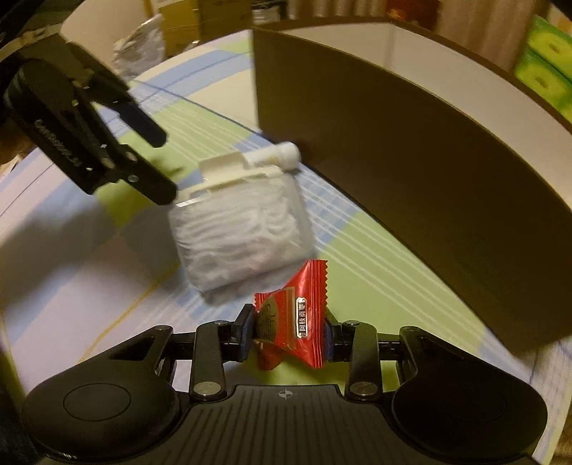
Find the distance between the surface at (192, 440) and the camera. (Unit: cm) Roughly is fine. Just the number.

4

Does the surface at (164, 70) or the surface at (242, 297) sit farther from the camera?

surface at (164, 70)

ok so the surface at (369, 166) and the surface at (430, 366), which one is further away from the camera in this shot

surface at (369, 166)

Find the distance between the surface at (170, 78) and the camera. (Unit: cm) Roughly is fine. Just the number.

39

